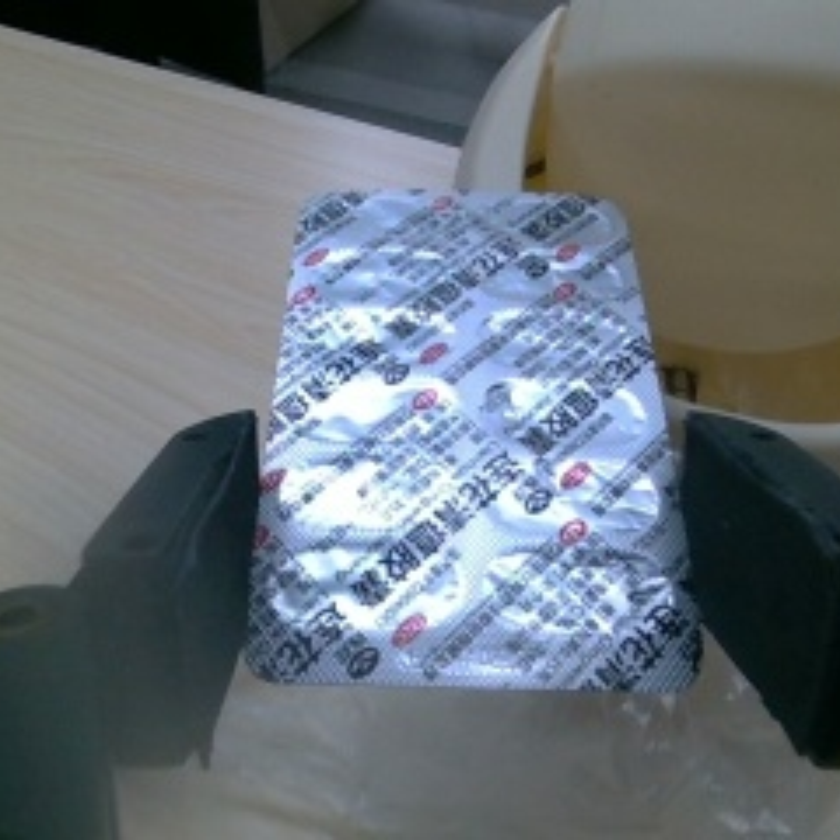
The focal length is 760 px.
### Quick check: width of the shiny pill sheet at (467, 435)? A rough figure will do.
That'd be about 50 mm.

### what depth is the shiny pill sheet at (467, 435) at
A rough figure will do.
It's roughly 92 mm from the lens.

